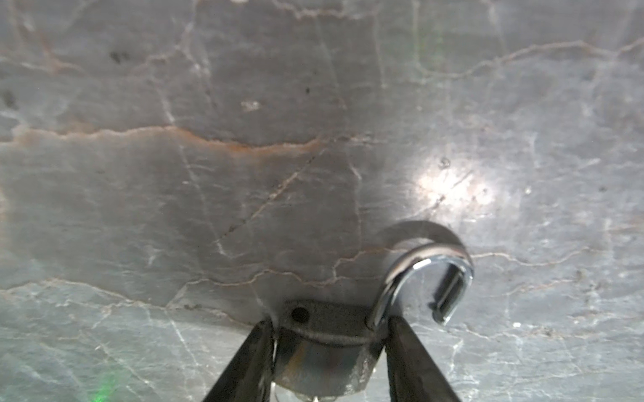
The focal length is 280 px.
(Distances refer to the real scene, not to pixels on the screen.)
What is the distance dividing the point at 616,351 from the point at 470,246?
0.251ft

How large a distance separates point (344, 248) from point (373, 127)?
34mm

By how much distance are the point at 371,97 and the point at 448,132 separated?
1.9 cm

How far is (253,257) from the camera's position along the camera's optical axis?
0.275 ft

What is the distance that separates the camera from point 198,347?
107 mm

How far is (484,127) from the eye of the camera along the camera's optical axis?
61 mm

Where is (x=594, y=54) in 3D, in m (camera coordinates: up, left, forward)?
(0.027, -0.054, 0.053)

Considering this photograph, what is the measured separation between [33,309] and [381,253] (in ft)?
0.379

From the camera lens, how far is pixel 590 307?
3.55 inches

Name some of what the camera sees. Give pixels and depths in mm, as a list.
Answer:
- small grey padlock (324,358): 90 mm

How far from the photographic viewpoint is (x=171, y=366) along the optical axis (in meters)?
0.114

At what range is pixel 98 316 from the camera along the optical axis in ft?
0.328

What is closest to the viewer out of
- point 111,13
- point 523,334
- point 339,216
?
point 111,13

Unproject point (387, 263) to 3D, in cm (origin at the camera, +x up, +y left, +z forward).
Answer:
(-1.7, -1.9, 8.3)

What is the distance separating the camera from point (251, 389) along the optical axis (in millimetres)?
76

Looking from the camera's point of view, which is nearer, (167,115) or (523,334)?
(167,115)

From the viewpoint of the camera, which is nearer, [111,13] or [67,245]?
[111,13]

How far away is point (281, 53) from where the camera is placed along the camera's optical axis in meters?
0.055
